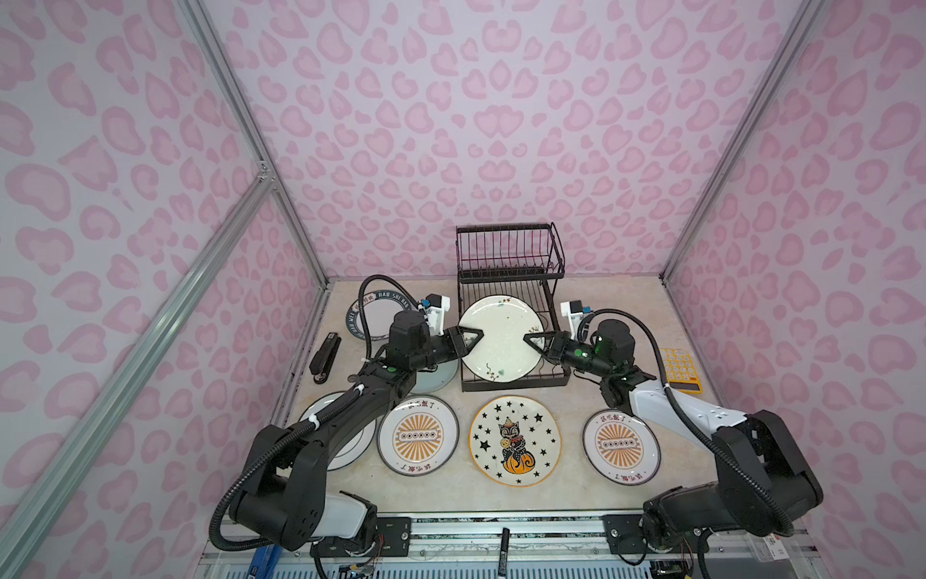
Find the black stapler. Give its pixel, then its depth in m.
(320, 365), 0.969 m
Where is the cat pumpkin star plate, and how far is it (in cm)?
(516, 441), 87.2 cm
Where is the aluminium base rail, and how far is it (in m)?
(576, 544), 0.739 m
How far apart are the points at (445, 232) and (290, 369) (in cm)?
62.2
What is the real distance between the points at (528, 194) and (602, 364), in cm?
55.3
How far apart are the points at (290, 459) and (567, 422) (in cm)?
64.8
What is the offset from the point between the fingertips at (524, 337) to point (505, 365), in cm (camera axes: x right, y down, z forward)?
-4.6, 5.7, -2.5
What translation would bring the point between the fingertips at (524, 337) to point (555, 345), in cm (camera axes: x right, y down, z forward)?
5.7, 1.1, -5.3
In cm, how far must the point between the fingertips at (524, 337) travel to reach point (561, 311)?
10.1
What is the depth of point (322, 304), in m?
1.20
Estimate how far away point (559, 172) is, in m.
0.99
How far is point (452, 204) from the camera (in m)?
1.06
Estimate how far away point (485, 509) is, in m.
0.79
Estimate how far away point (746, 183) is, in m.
0.91
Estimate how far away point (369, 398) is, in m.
0.56
